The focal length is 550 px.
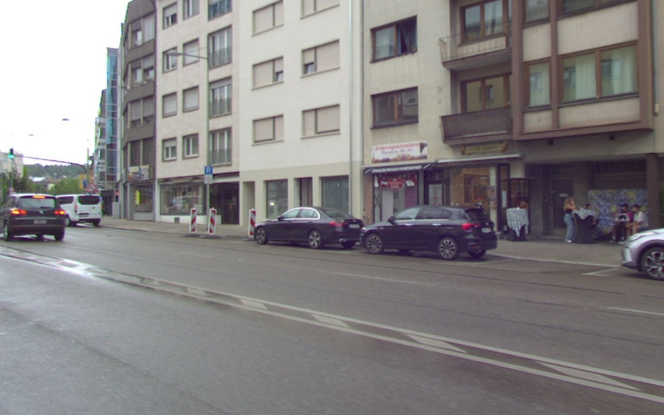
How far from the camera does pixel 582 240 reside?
58.6ft

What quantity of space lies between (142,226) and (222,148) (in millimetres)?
9039

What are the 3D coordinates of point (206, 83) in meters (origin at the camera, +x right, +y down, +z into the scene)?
(-7.62, -7.37, 33.56)

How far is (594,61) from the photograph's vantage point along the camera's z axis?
16.8 m

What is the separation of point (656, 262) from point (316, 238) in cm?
1043

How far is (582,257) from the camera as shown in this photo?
606 inches

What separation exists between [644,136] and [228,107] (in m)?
22.4

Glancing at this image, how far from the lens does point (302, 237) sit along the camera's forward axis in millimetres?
19017

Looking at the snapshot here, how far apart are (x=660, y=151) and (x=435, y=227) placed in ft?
23.9

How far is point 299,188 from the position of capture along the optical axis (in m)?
28.0

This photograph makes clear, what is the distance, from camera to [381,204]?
79.2ft

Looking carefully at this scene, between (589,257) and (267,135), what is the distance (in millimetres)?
18393

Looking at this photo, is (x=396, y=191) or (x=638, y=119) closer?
(x=638, y=119)

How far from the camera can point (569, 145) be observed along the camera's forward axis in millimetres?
17645

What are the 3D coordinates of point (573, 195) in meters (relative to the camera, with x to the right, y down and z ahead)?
(8.73, -0.40, 19.21)

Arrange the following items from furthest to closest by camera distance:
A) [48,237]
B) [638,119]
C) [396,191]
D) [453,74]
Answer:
[396,191], [453,74], [48,237], [638,119]

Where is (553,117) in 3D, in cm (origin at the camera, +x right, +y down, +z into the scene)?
(732, -290, 1750)

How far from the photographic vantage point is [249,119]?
30180 mm

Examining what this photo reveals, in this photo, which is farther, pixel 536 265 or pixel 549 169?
pixel 549 169

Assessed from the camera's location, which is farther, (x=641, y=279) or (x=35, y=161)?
(x=35, y=161)

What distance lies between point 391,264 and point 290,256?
3770 mm

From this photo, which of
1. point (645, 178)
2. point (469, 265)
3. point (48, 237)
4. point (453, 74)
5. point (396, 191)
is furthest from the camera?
point (396, 191)

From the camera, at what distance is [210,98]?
33527mm
